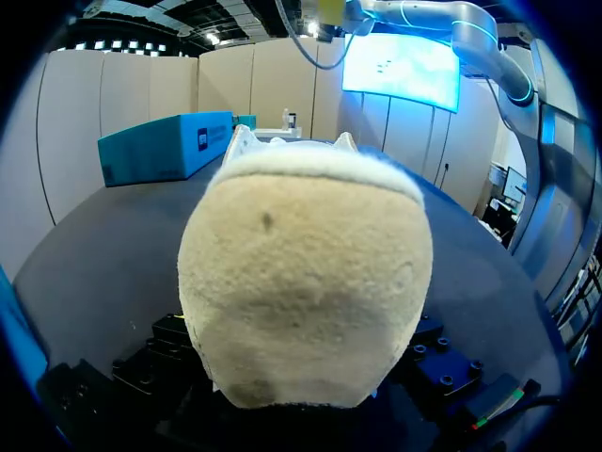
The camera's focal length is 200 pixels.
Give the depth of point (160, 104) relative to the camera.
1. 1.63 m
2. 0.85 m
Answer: 1.
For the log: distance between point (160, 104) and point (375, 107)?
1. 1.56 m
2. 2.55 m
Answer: 2.
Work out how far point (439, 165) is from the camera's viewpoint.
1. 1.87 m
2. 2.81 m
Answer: 1.
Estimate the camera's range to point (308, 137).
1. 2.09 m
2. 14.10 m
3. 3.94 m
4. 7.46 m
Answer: 1.
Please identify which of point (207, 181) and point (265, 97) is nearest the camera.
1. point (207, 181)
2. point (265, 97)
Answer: 1.
